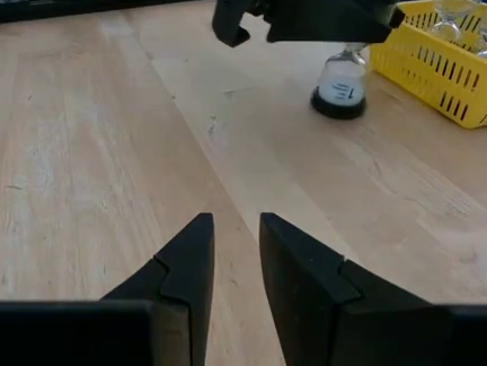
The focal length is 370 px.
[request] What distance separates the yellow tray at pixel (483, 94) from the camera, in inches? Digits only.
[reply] 10.2
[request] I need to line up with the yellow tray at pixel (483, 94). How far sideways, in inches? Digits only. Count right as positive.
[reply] +7.5
